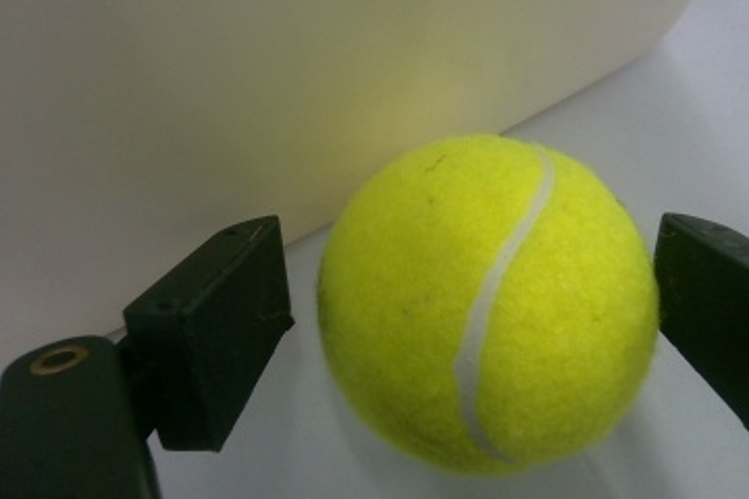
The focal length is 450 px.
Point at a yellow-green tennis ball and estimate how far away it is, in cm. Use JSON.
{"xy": [487, 290], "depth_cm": 6.9}
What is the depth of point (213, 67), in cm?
6.6
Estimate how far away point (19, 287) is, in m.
0.084
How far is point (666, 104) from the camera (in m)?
0.154
